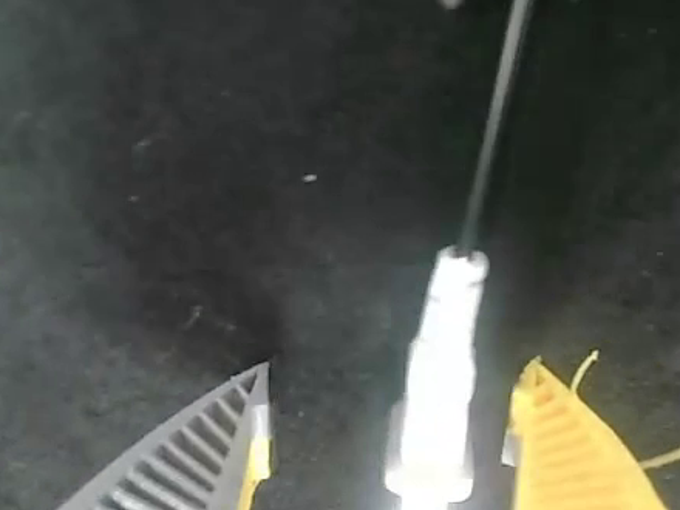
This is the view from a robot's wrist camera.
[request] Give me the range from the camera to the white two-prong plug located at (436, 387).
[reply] 0.123 m
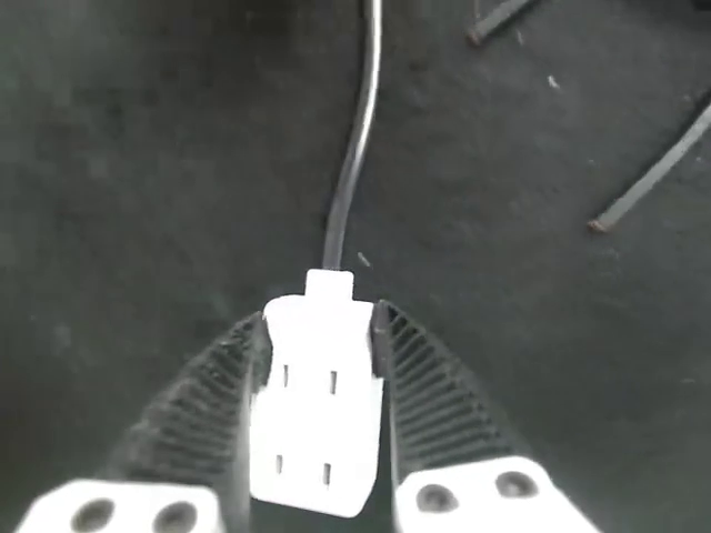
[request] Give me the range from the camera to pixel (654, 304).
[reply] 0.141 m
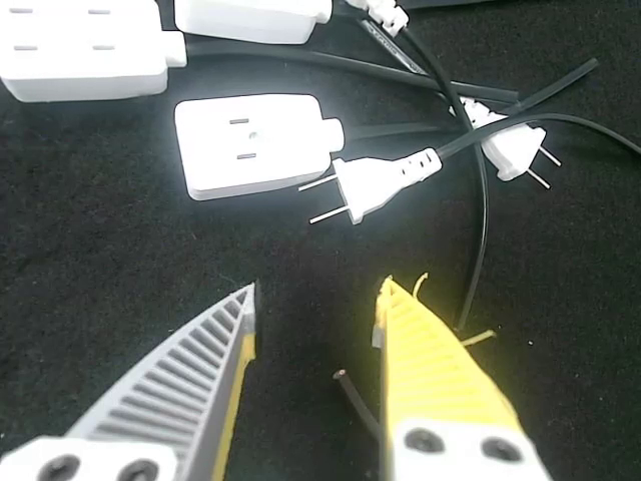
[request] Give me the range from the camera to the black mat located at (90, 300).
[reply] 0.154 m
